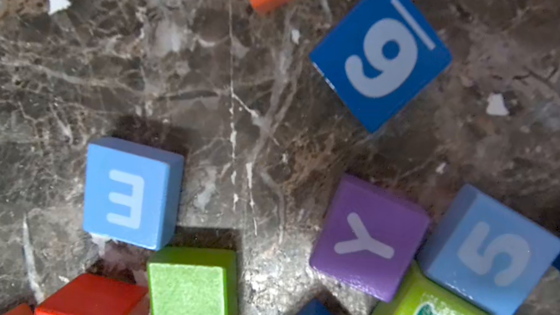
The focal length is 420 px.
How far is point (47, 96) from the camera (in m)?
0.151
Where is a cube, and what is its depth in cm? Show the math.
Position in the image: (489, 253)
Edge pixels: (461, 296), (514, 211)
Apparent span = √((514 - 461)² + (296 - 211)²) = 100 px
Real span ≈ 2.9 cm
Distance from the camera = focal length · real span / apparent span = 420 · 2.9 / 100 = 12.2 cm
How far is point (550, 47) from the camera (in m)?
0.125
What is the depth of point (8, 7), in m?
0.145
